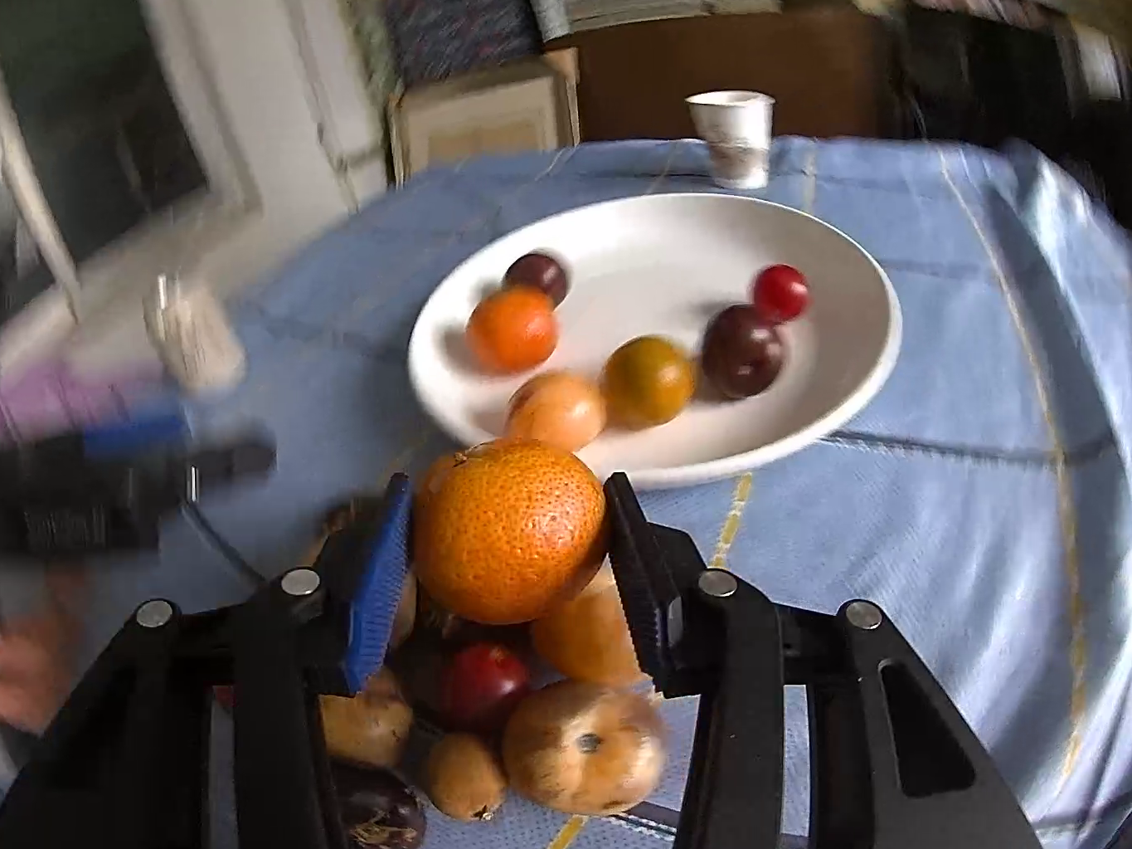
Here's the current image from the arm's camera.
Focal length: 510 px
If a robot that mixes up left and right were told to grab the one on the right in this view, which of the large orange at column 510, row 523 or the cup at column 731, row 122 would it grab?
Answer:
the large orange
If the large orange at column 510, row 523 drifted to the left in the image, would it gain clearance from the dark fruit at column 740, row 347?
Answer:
yes
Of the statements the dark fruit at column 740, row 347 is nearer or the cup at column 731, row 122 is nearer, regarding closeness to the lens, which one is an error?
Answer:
the cup is nearer
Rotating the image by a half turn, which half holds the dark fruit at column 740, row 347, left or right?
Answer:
left
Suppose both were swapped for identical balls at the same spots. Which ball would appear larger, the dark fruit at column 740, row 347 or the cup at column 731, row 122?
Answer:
the dark fruit
